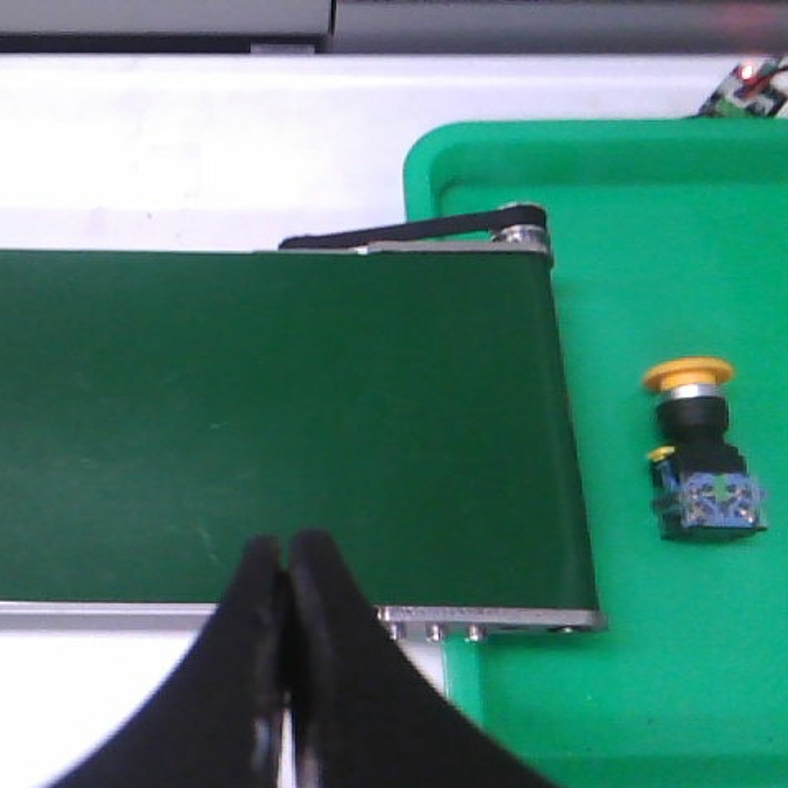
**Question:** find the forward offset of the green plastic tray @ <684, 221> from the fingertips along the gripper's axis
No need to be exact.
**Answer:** Around 13 inches

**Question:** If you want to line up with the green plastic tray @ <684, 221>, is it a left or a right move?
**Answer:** Right

